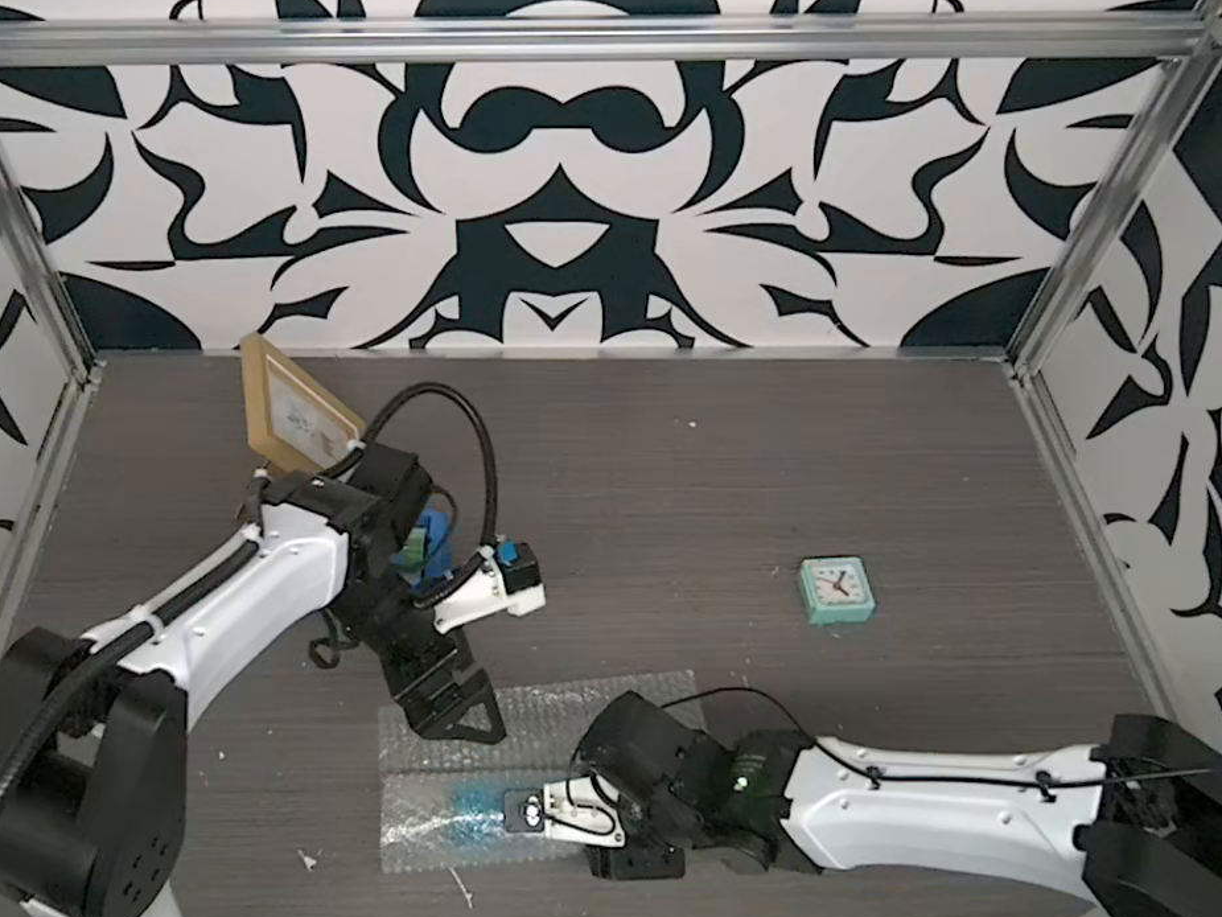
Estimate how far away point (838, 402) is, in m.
1.25
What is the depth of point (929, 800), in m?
0.54
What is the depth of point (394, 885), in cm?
84.6
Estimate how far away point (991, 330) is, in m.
1.26
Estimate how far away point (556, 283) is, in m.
1.18
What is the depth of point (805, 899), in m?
0.85
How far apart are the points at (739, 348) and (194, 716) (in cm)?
93.0
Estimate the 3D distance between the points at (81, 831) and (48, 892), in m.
0.04
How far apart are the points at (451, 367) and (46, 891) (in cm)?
85.7
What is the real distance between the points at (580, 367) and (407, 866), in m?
0.63
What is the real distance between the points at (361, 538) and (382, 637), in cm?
12.4
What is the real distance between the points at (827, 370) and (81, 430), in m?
0.91
